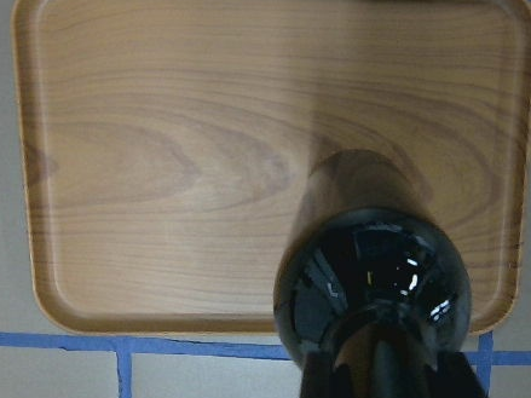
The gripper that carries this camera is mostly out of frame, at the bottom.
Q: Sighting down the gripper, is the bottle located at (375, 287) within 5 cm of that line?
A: yes
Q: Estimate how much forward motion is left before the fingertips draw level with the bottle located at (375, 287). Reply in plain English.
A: The along-axis distance from the fingertips to the bottle located at (375, 287) works out to 0.02 m.
